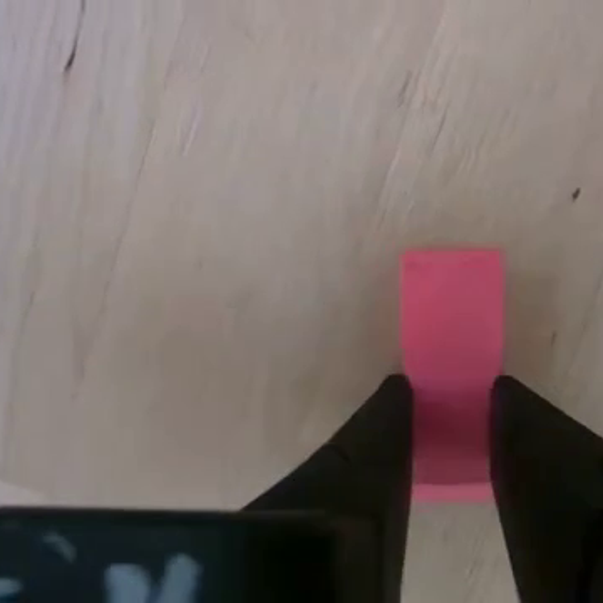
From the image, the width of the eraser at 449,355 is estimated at 1.6cm.
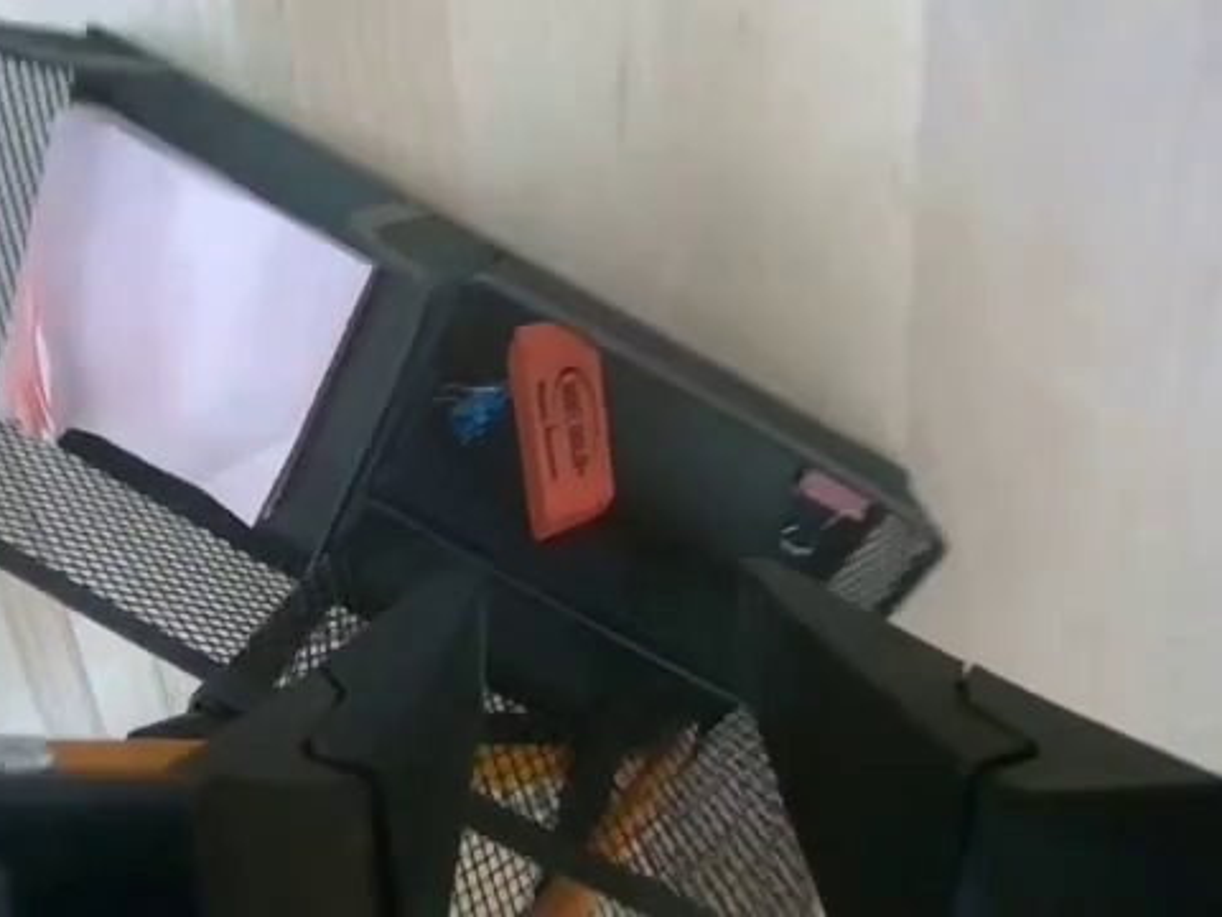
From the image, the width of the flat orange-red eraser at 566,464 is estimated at 2.0cm.
